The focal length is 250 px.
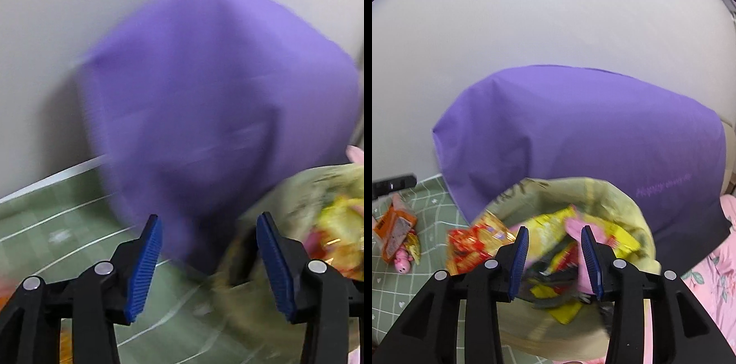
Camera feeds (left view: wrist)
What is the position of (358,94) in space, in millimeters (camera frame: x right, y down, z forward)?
(667, -325, 737)

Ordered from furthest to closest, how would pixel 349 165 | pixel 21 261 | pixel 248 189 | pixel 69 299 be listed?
pixel 248 189 > pixel 349 165 > pixel 21 261 > pixel 69 299

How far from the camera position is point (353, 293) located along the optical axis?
0.061 metres

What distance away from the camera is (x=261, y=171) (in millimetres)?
283

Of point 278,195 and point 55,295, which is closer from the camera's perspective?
point 55,295

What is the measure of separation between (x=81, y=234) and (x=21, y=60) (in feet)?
0.536

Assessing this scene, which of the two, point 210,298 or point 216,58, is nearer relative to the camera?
point 216,58

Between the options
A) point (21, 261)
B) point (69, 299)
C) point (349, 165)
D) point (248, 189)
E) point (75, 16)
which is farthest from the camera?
point (248, 189)

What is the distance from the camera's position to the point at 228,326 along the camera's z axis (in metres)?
0.224

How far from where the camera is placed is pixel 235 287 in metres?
0.214

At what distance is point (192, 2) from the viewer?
0.586ft

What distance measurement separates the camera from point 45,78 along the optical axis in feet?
0.586

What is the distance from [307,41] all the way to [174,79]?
0.794ft

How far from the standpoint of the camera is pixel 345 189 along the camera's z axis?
0.251 metres

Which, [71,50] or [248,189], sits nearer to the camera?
[71,50]

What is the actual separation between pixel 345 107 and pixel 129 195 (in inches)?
26.87

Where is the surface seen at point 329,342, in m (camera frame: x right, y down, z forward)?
(0.034, 0.040, 0.044)

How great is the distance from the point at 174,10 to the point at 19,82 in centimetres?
14.3

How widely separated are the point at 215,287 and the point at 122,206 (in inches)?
4.59

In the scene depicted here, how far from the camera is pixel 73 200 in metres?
0.233

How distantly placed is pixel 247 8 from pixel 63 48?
7.13 inches

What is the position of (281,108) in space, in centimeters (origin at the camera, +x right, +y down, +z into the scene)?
(10.6, -7.8, 24.8)

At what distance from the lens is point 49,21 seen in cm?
14.7
